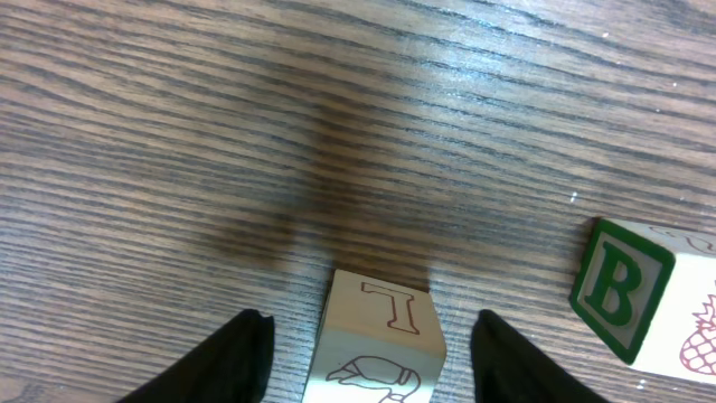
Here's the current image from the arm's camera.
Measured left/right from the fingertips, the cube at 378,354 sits 0.006 m to the right.
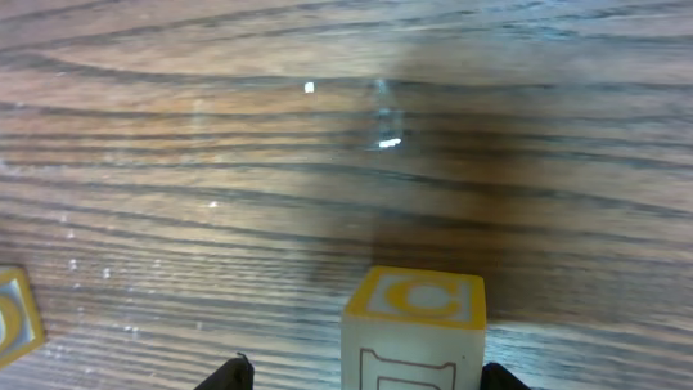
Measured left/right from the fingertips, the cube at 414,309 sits 0.009 m to the right.
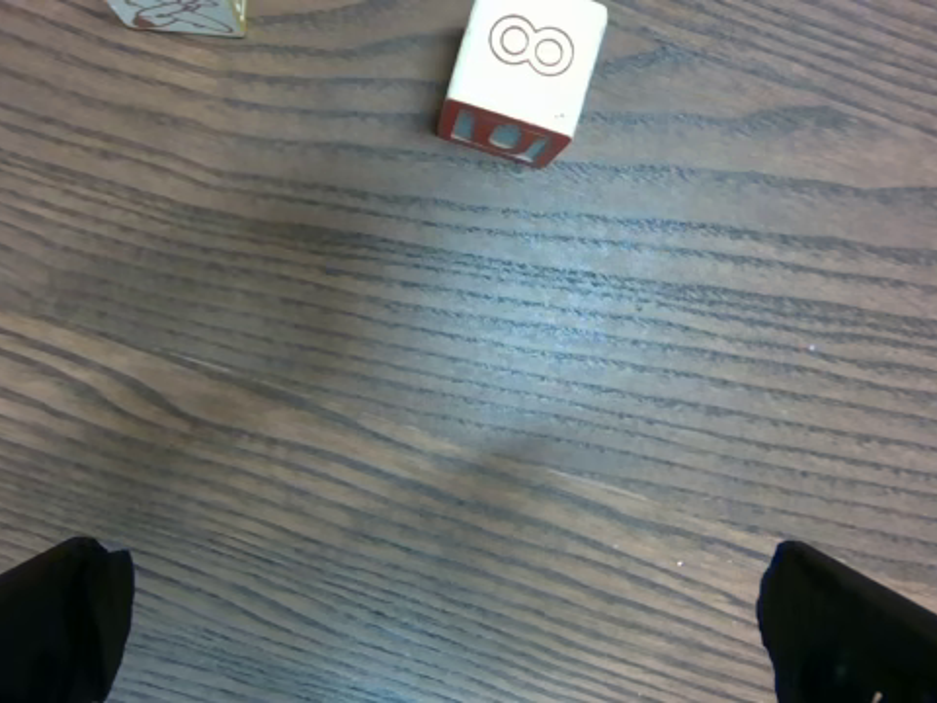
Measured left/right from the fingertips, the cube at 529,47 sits 0.024 m to the right.
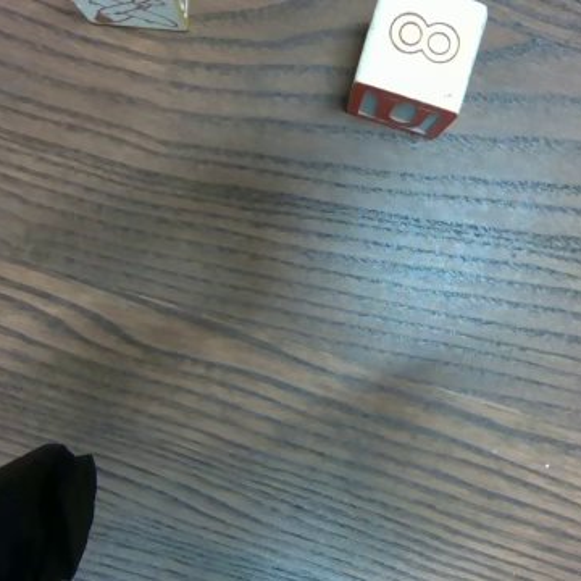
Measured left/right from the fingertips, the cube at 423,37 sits 0.024 m to the right.
